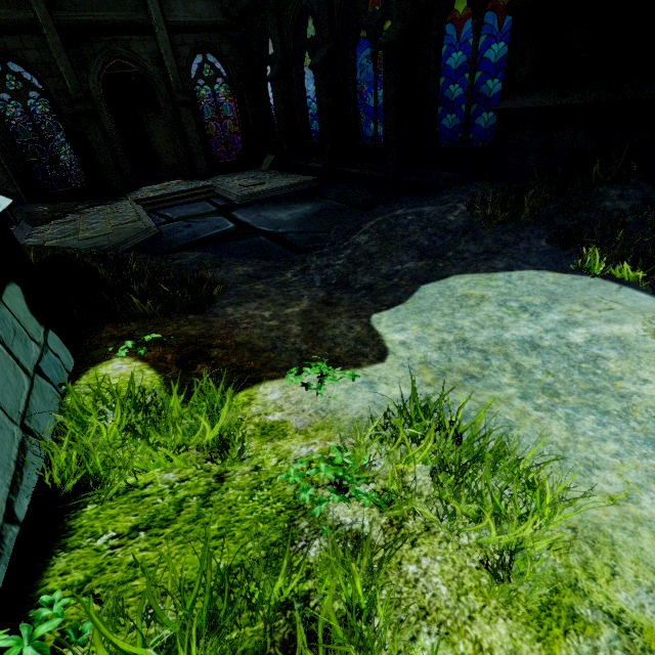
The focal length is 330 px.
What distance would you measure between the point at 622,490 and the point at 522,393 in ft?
3.26

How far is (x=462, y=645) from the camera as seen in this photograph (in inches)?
44.3

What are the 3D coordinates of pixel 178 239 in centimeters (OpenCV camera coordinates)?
(-390, -229, 859)

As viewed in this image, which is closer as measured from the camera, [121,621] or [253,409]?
[121,621]

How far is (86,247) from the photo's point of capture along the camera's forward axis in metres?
7.74

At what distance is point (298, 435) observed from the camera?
218 centimetres

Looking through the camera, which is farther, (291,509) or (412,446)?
(412,446)

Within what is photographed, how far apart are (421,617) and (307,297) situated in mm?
3906

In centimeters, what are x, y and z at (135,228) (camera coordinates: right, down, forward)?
(-509, -262, 869)

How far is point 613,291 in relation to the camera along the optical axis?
3836mm

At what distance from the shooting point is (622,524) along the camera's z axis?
161 cm

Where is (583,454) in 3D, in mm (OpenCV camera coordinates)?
(1610, 800, 2057)

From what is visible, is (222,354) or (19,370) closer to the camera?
(19,370)

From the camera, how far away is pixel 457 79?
1850 centimetres

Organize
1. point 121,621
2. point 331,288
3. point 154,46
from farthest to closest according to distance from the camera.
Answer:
point 154,46, point 331,288, point 121,621

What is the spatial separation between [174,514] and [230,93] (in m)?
17.6

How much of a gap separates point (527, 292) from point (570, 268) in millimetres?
898

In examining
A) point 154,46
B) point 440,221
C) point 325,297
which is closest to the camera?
point 325,297

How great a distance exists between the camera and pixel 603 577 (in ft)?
4.50

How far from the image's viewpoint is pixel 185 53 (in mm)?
12953

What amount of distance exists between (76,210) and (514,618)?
49.4ft

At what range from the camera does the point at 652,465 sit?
77.1 inches

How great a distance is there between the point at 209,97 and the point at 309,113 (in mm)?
10313
